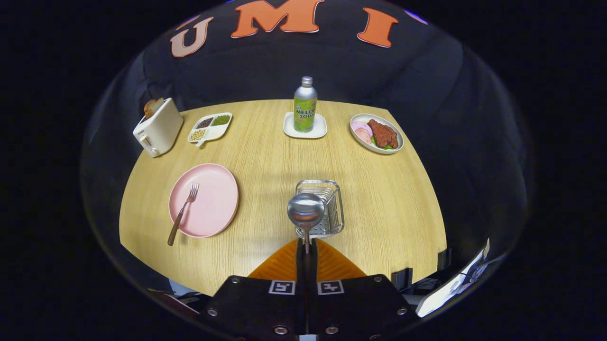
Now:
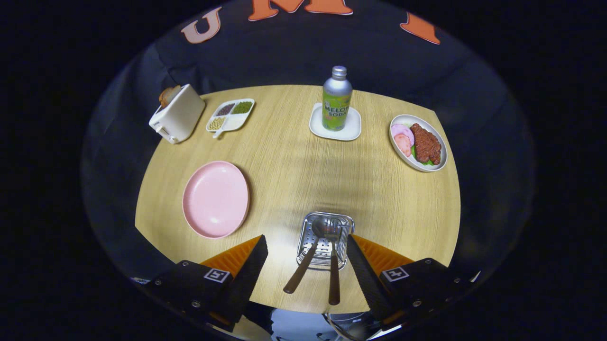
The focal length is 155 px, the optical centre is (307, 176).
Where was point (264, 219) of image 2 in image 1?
[254, 212]
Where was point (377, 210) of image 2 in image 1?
[355, 189]
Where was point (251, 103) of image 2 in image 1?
[229, 116]
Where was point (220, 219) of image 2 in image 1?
[210, 218]
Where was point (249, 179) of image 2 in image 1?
[236, 177]
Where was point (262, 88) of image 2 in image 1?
[237, 103]
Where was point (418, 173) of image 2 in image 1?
[381, 156]
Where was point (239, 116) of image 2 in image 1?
[219, 127]
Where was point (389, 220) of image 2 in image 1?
[368, 196]
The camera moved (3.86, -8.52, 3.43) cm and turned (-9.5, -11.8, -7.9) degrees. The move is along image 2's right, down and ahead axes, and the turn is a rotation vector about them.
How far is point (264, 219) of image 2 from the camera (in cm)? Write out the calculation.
Match in image 1: (254, 212)
Lens distortion: too large to triangulate
Depth by eye ~ 30.7 cm
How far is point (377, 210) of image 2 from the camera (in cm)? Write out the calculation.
Match in image 1: (355, 189)
Lens distortion: too large to triangulate
Depth by eye ~ 30.1 cm
